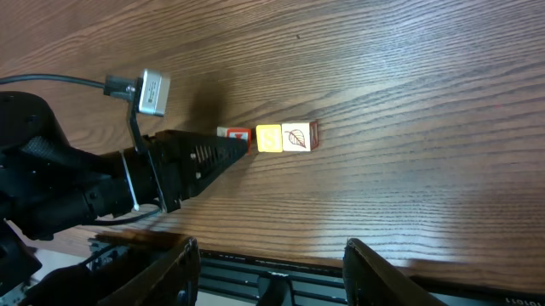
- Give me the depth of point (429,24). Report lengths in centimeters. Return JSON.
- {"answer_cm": 24.1}
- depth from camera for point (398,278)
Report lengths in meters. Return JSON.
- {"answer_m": 0.065}
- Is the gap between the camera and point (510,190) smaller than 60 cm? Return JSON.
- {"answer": true}
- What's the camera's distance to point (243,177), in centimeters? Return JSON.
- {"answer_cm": 36.2}
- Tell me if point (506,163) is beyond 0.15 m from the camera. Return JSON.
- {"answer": true}
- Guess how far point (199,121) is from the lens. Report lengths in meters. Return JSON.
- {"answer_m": 0.377}
